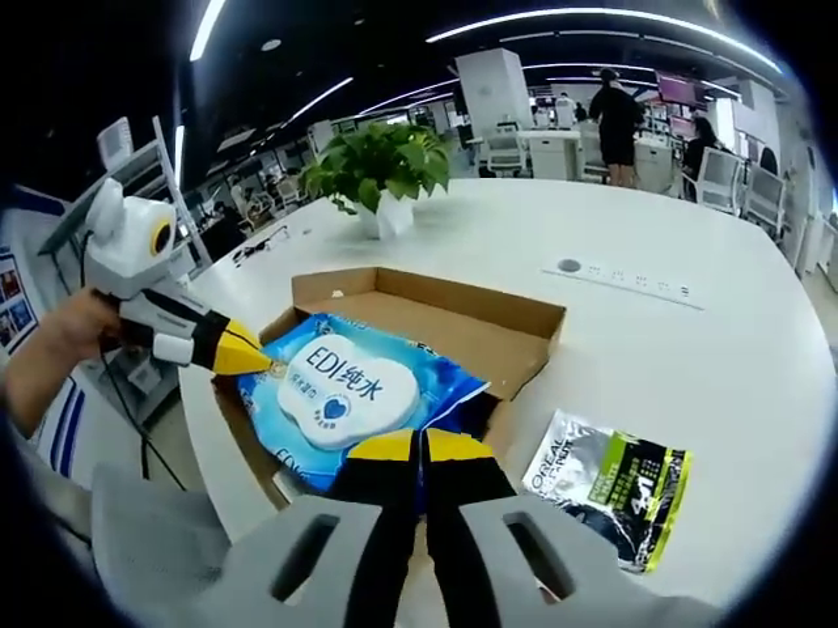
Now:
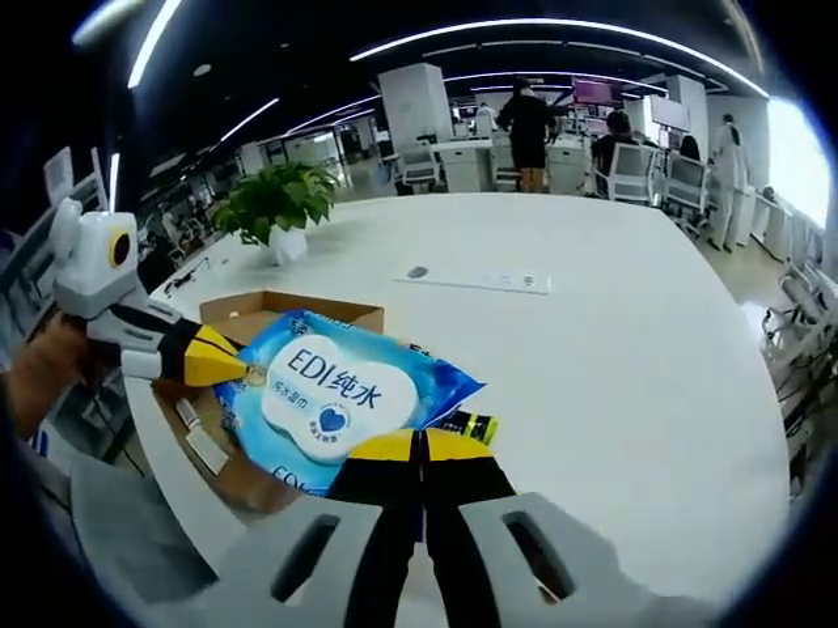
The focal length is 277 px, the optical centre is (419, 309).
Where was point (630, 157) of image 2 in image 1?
[717, 164]
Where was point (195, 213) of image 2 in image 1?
[266, 188]
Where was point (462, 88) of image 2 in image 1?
[539, 77]
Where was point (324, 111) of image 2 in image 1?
[398, 93]
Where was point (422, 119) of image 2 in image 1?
[502, 106]
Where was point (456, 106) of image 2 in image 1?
[532, 95]
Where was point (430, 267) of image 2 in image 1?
[580, 261]
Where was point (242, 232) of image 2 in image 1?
[337, 198]
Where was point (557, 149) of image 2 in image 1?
[644, 147]
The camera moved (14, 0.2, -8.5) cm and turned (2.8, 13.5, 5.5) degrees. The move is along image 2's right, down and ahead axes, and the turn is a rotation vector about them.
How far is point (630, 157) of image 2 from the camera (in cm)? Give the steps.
In image 1: (717, 164)
Lens distortion: too large to triangulate
Depth by eye ≈ 148.2 cm
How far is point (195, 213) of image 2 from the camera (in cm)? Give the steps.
In image 1: (266, 188)
Lens distortion: too large to triangulate
Depth by eye ≈ 428.3 cm
